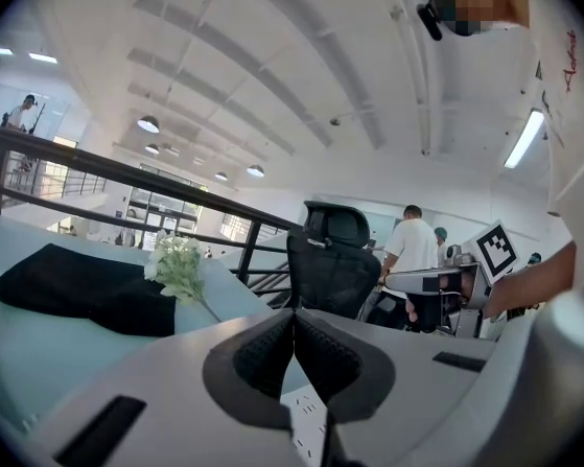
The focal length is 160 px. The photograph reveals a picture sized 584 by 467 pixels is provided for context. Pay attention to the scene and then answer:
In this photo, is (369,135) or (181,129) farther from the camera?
(181,129)

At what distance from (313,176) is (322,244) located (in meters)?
4.157

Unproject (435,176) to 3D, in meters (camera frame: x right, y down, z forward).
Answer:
(3.002, -1.194, 2.514)

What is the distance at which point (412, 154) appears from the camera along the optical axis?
2.854 metres

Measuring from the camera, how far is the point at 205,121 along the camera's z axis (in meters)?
3.841

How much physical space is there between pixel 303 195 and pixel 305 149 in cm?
166.3

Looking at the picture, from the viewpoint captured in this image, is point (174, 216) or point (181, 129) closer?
point (181, 129)

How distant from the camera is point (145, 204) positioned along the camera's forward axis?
4.612m

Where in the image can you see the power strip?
[305, 418]

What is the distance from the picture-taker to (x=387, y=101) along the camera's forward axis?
2068mm

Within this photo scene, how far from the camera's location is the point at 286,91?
2722 mm

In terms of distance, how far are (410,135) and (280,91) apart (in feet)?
9.569

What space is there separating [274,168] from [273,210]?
1.668 metres

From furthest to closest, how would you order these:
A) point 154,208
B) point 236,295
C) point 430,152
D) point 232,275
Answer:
1. point 154,208
2. point 430,152
3. point 232,275
4. point 236,295

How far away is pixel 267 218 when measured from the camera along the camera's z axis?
3.291 feet

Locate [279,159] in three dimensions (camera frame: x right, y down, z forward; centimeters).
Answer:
(-46.1, -272.6, 544.1)

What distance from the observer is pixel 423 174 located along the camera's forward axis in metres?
2.672

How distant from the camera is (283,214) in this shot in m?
4.810
